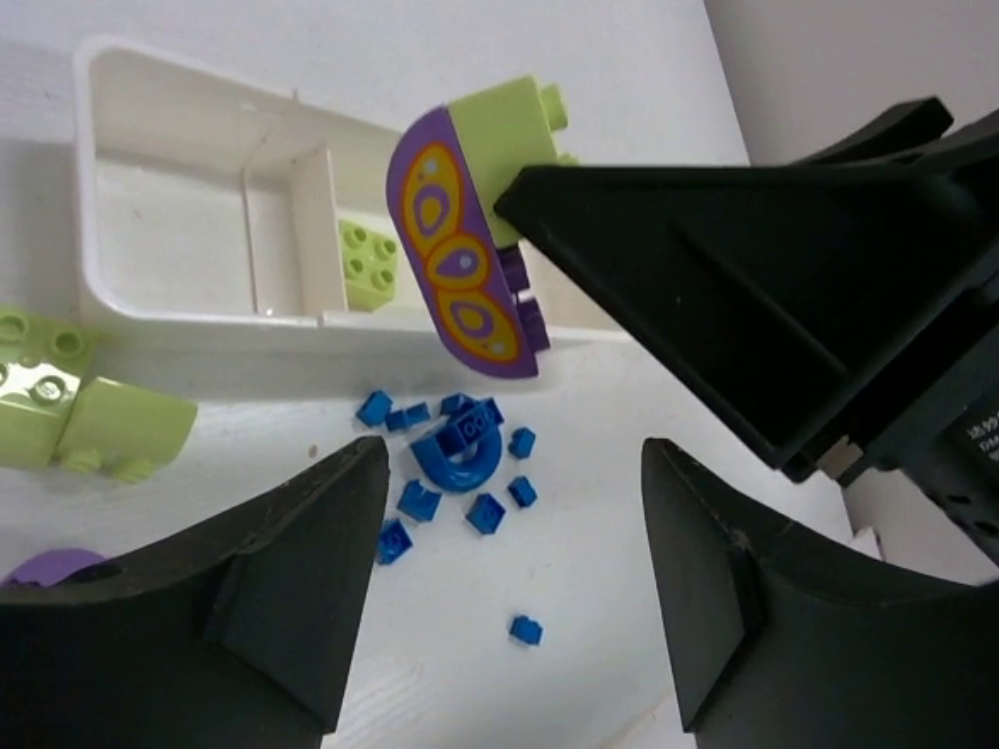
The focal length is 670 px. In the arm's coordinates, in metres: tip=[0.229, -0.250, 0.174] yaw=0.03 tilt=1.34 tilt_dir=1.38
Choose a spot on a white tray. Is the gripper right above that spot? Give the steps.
White tray: at (217, 183)
Spot straight below the gripper: (236, 533)
Offset right in the image: about -0.036 m
Offset up in the image: about 0.149 m
Image right, in the arm's axes = (cos(yaw), sin(yaw)) = (cos(0.03), sin(0.03)) = (1.000, 0.030)
Image up, in the arm's axes = (-sin(yaw), cos(yaw)) = (-0.030, 1.000)
Move = offset right * image right + offset up * image up = -0.036 * (1.000, 0.030) + 0.149 * (-0.030, 1.000) = (-0.040, 0.148) m
Goal = tip + move = (0.229, -0.250) + (-0.040, 0.148) = (0.189, -0.102) m
Length of the move = sqrt((-0.040)^2 + 0.148^2) = 0.153 m
Lined up (within 0.02 m)? 0.153 >= 0.02, so no
